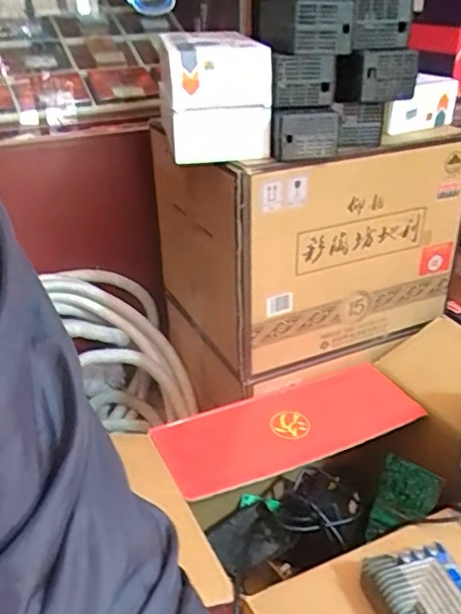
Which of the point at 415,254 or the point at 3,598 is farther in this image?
the point at 415,254

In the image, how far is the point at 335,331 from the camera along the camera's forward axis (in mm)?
871

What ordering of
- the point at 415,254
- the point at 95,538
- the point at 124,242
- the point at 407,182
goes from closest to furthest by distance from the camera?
the point at 95,538 < the point at 407,182 < the point at 415,254 < the point at 124,242

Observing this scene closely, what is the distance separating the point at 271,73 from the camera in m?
0.658

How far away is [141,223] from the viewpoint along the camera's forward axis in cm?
107.5

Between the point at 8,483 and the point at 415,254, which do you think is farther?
the point at 415,254

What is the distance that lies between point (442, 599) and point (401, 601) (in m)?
0.035

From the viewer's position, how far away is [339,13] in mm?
611

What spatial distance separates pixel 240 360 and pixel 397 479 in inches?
11.50

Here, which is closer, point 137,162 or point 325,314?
point 325,314

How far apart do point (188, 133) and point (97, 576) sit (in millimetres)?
518

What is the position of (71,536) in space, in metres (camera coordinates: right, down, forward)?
(-0.071, 0.103, 0.260)

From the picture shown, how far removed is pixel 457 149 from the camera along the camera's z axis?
31.05 inches

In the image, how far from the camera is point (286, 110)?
0.669m

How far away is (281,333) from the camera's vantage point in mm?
824

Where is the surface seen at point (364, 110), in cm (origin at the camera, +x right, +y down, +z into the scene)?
(16.4, -24.1, 71.1)

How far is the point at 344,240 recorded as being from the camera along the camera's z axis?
79.1cm

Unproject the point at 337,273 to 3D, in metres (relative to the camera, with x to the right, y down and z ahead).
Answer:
(0.151, -0.047, 0.815)

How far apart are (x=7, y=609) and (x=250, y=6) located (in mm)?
947

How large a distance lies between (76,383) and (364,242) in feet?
1.994

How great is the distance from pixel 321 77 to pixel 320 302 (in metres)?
0.306

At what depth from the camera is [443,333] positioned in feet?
2.997

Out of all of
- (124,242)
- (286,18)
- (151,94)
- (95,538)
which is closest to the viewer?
(95,538)
